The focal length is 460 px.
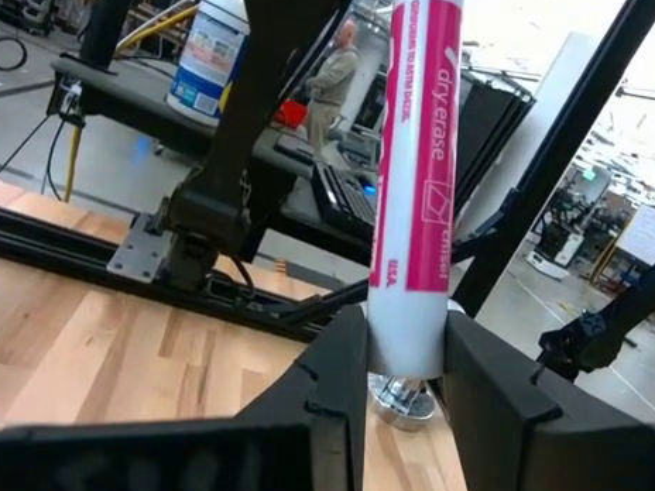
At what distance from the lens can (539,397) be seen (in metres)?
0.06

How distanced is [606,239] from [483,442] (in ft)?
17.46

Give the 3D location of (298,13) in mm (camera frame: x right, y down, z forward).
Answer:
(-24, -198, 392)

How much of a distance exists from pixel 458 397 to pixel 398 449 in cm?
44.5

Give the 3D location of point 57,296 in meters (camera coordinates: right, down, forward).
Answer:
(-0.273, 0.052, 0.487)

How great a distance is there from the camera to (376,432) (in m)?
0.50

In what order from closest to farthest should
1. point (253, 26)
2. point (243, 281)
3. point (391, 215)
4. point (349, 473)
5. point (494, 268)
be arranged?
point (349, 473) → point (391, 215) → point (253, 26) → point (494, 268) → point (243, 281)

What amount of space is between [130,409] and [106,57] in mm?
669

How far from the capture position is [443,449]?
1.709ft

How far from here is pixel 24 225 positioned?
549 mm

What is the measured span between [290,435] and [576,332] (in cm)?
77.8

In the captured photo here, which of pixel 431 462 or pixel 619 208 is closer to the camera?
pixel 431 462

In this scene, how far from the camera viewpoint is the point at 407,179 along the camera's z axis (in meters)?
0.10

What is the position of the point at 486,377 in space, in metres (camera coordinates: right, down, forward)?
(0.027, 0.022, 0.074)

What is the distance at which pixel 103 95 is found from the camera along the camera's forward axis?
80.3 cm

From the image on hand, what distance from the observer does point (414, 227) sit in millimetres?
96

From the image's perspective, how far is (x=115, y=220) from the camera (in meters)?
0.67

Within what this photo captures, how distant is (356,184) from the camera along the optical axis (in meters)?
1.19

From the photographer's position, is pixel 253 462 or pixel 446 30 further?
pixel 446 30

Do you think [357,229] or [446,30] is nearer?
[446,30]

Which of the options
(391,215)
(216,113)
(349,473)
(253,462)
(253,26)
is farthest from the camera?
(216,113)

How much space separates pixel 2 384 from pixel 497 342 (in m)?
0.41

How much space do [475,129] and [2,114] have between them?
319.5cm
